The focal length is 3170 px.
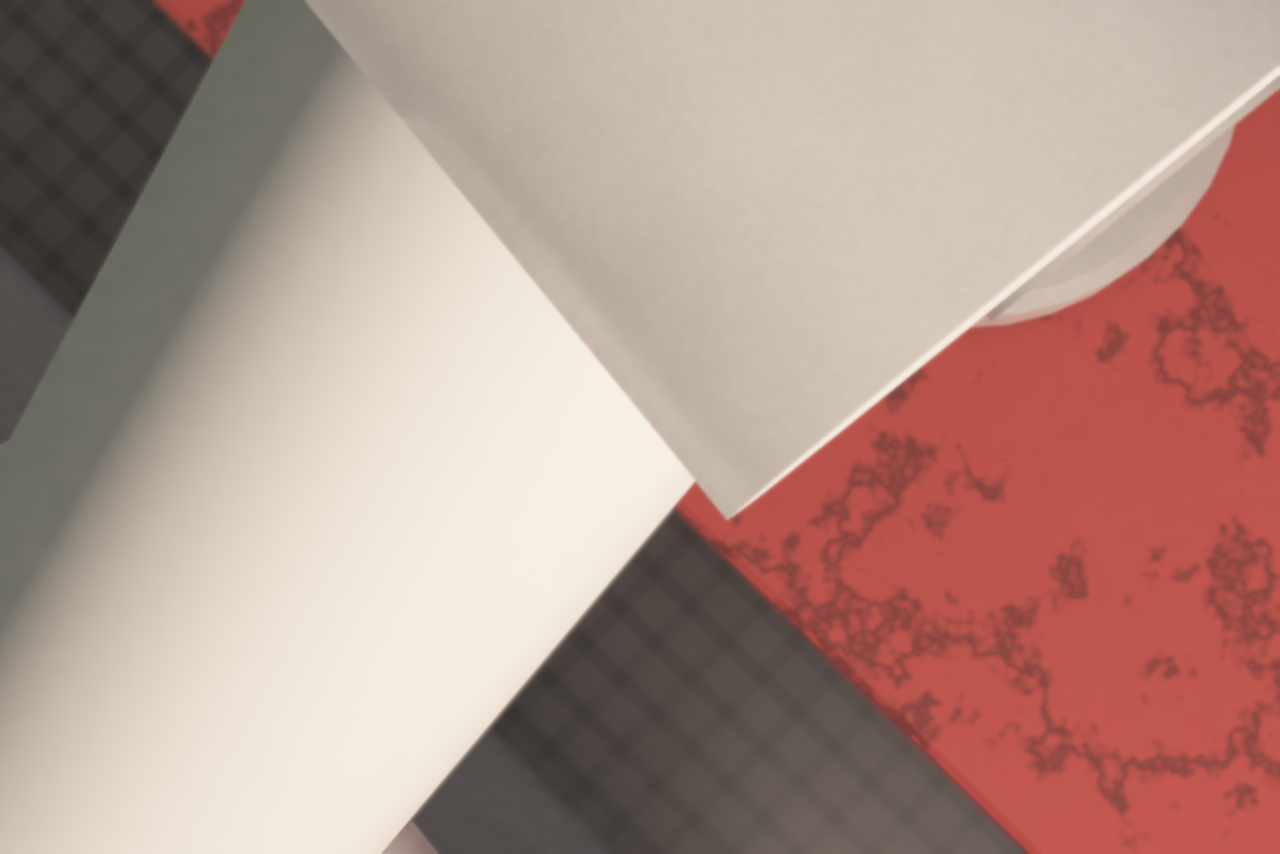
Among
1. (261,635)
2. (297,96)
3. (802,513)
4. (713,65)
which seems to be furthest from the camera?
(802,513)

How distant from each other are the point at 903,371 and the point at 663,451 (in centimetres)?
7.4

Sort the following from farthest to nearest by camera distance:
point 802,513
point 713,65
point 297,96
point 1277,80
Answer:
point 802,513, point 1277,80, point 297,96, point 713,65

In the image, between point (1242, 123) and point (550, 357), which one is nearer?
point (550, 357)

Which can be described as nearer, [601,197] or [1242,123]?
[601,197]

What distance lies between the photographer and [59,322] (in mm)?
1495

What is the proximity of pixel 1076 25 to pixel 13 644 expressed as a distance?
182 mm

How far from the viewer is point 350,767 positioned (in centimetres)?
38.2

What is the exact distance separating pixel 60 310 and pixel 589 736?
0.339 metres

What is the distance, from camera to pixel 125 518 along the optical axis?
1.178 feet

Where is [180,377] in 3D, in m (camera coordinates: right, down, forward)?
(-0.050, -0.005, 0.343)

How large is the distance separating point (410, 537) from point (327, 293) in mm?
34

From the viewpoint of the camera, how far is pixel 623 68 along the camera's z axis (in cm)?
26.8

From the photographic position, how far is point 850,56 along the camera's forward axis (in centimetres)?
26.0

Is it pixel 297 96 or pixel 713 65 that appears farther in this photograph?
pixel 297 96

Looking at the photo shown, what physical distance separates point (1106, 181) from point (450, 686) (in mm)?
139

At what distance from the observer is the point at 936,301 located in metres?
0.262

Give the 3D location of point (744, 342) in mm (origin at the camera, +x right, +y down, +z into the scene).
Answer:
(9, -7, 274)

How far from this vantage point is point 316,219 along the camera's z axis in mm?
316

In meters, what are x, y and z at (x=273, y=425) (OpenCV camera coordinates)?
(-0.039, 0.000, 0.335)

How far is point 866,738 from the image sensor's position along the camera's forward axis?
1599mm

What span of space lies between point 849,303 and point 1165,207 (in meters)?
0.461

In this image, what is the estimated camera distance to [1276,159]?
74.8 cm
